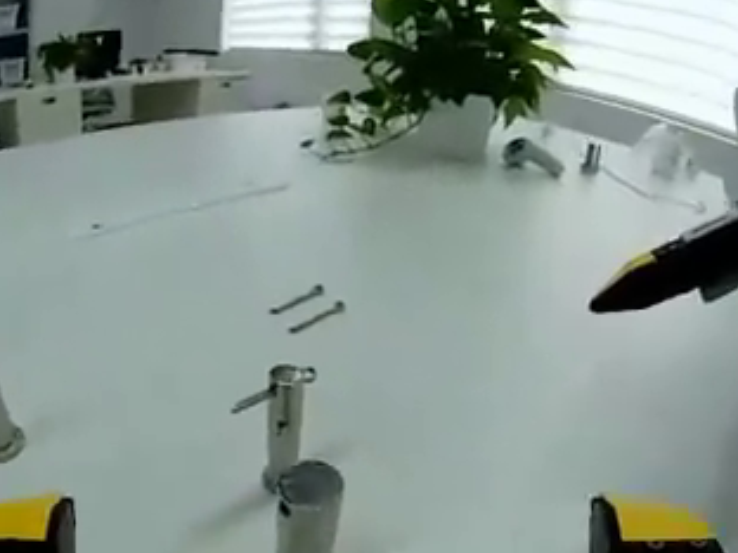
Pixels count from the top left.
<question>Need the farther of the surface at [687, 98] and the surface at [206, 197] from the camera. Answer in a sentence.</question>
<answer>For the surface at [687, 98] versus the surface at [206, 197], the deeper object is the surface at [687, 98].</answer>
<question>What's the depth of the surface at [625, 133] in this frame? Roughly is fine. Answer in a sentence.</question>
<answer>Along the camera's viewing axis, the surface at [625, 133] is 2.1 metres out.</answer>
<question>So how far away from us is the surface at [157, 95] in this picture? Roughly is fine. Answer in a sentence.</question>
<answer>The surface at [157, 95] lies at roughly 3.3 metres from the camera.</answer>
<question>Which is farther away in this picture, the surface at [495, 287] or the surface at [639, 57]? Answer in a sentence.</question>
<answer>Between the surface at [495, 287] and the surface at [639, 57], the greater distance from the camera belongs to the surface at [639, 57].</answer>
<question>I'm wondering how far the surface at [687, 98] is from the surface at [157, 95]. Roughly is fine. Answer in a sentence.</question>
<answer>The 3D distance between the surface at [157, 95] and the surface at [687, 98] comes to 3.4 metres.</answer>
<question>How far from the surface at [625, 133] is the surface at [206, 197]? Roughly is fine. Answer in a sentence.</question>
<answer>The estimated distance from the surface at [625, 133] to the surface at [206, 197] is 2.2 metres.</answer>
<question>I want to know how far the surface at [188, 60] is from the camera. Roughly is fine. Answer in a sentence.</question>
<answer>The distance from the camera to the surface at [188, 60] is 3.4 metres.</answer>
